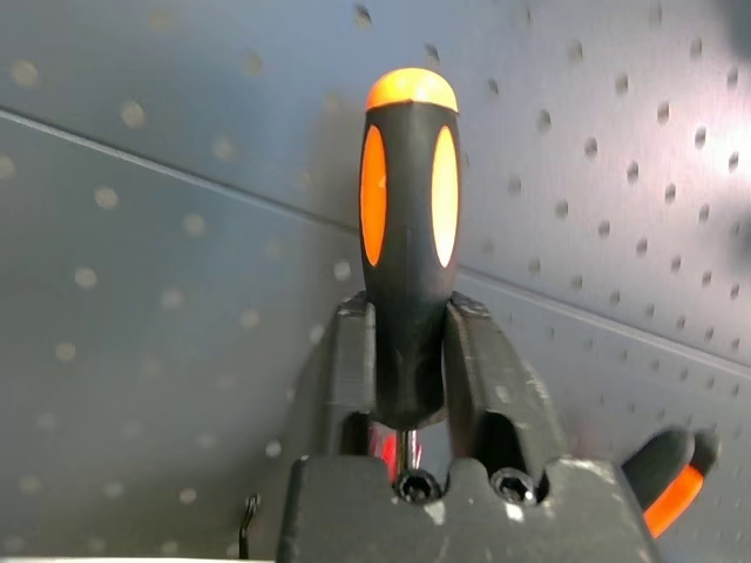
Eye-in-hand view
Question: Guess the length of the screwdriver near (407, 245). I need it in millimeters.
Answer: 87 mm

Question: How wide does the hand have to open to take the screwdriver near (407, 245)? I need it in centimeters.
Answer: 2.3 cm

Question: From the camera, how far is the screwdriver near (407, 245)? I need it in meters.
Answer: 0.108 m

